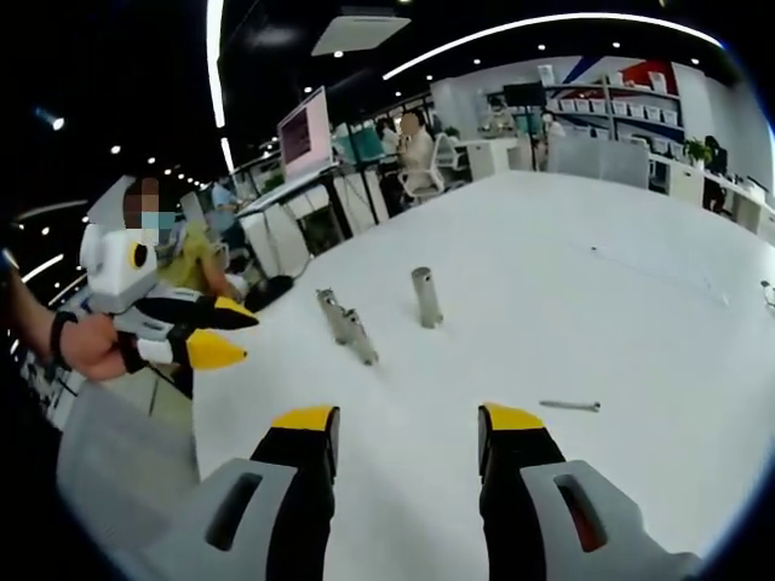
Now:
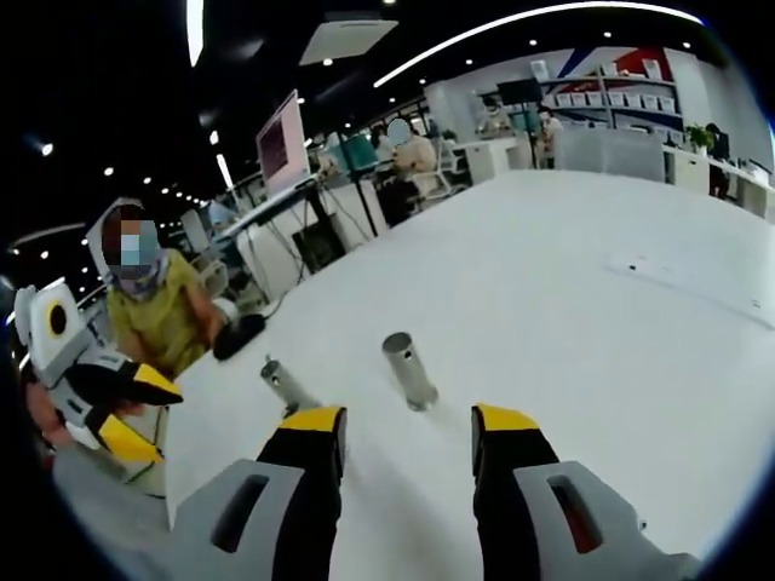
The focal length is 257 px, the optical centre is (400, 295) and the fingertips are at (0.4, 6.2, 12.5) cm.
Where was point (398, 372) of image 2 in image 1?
[419, 292]
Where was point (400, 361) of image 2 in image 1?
[421, 283]
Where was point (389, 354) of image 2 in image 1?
[414, 278]
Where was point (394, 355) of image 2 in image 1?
[417, 279]
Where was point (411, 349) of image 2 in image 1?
[430, 275]
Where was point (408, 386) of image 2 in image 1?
[424, 305]
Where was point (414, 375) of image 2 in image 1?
[429, 296]
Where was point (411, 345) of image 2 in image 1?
[430, 273]
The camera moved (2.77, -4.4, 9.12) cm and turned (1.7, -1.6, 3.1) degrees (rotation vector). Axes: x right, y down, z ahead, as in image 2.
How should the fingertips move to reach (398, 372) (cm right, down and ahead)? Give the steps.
In image 1: (419, 292)
Lens distortion: small
Corrected for the turn = (419, 292) rotated by (-1.7, 1.6, -3.1) degrees = (426, 298)
Disparity in y = 298 - 372 = -74 px
Pixels from centre = 298 - 295 = 3 px
Depth = (focal length * move down - pixels from centre * move ahead) / disparity = (257 * (-4.4) - 3 * 9.12) / (-74) = (-1130.8 - 27.36) / (-74) = -1158.16 / (-74) = 15.7 cm
Right of the camera ~ -0.1 cm
Down from the camera ~ 4.9 cm
Offset = (right, down, depth) - fingertips = (-0.1, 4.9, 15.7) - (0.4, 6.2, 12.5) = (-0.5, -1.3, 3.2) cm
Between the fingers? no
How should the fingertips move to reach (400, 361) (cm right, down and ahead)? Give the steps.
In image 1: (421, 283)
Lens distortion: small
Corrected for the turn = (421, 283) rotated by (-1.7, 1.6, -3.1) degrees = (428, 289)
Disparity in y = 289 - 361 = -72 px
Pixels from centre = 289 - 295 = -6 px
Depth = (focal length * move down - pixels from centre * move ahead) / disparity = (257 * (-4.4) - (-6) * 9.12) / (-72) = (-1130.8 - (-54.72)) / (-72) = -1076.08 / (-72) = 14.9 cm
Right of the camera = (x - centre x) * depth / focal length = (400 - 400) * 14.9 / 257 = 0.0 cm
Down from the camera = (y - centre y) * depth / focal length = (361 - 295) * 14.9 / 257 = 3.8 cm
Offset = (right, down, depth) - fingertips = (0.0, 3.8, 14.9) - (0.4, 6.2, 12.5) = (-0.4, -2.4, 2.4) cm
Between the fingers? no
